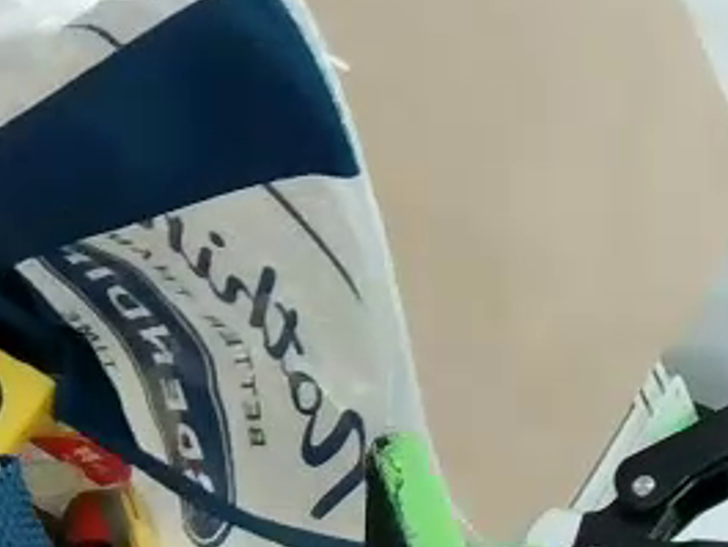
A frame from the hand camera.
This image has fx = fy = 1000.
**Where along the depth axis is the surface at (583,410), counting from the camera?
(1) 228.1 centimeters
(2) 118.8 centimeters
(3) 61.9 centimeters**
3

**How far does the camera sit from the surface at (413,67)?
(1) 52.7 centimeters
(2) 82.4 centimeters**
1

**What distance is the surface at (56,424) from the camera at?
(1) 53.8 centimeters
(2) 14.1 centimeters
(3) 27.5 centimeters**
3

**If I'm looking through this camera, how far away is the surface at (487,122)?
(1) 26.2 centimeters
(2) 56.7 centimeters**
2

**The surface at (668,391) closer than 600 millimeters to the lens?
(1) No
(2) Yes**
1

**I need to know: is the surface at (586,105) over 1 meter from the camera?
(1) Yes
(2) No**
2

